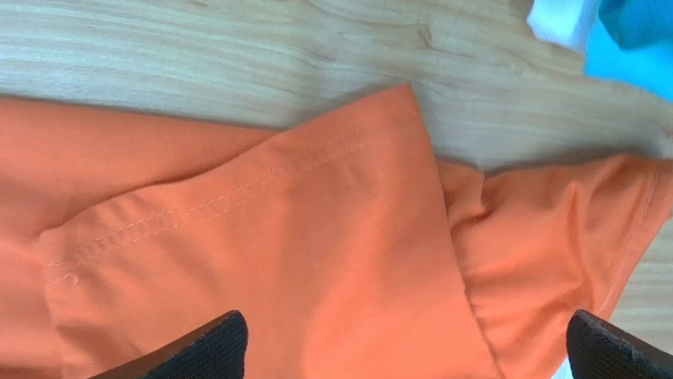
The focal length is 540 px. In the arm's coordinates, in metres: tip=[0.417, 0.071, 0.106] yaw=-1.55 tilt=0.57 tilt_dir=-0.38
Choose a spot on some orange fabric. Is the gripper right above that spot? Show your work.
Orange fabric: pixel (103, 225)
Going straight down, the gripper lands at: (362, 221)
Offset right in the picture ≈ -0.101 m
Offset up in the picture ≈ 0.007 m
Picture right, in the arm's axes = (cos(yaw), sin(yaw)) = (cos(-1.55), sin(-1.55)) = (0.021, -1.000)
Picture up, in the arm's axes = (-sin(yaw), cos(yaw)) = (1.000, 0.021)
Move = offset right × picture right + offset up × picture up = -0.101 × (0.021, -1.000) + 0.007 × (1.000, 0.021) = (0.005, 0.101) m
Target = tip + move = (0.417, 0.071) + (0.005, 0.101) = (0.422, 0.172) m
Distance to move = √(0.005² + 0.101²) = 0.101 m
Lined up (within 0.02 m)? 0.101 ≥ 0.02, so no
